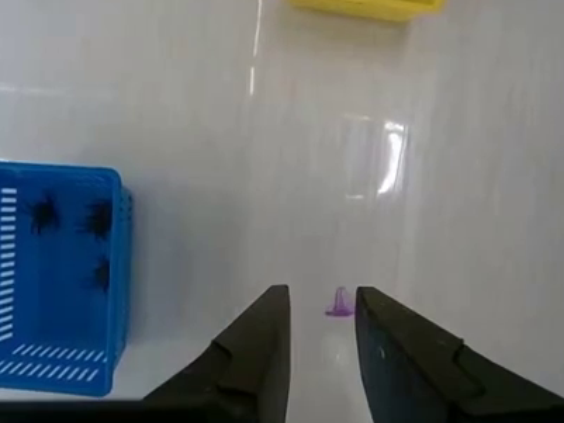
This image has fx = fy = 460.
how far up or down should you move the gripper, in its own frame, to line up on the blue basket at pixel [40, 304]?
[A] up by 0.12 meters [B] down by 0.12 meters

B

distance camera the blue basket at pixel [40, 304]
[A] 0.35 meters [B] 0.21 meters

A

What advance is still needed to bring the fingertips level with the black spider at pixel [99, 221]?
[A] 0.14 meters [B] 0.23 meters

B

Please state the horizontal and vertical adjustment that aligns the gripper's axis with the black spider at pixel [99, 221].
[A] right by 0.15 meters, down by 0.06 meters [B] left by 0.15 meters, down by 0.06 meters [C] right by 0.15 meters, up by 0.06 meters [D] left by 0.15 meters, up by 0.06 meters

B

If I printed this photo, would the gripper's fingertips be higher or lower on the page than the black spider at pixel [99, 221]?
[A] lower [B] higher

A

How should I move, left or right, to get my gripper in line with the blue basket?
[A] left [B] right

A

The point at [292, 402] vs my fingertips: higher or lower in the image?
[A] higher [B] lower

B

